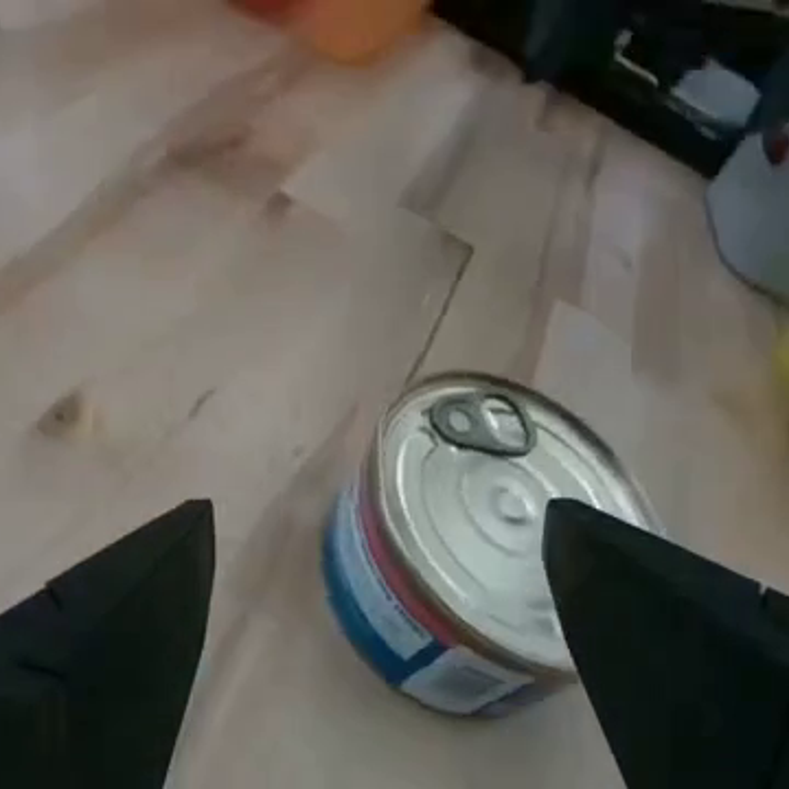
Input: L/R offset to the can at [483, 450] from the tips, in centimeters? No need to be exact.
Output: 3 centimeters right
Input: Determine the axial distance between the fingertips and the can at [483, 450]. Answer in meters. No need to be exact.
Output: 0.08 meters
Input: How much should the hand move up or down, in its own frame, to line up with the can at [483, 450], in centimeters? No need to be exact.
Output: 2 centimeters down
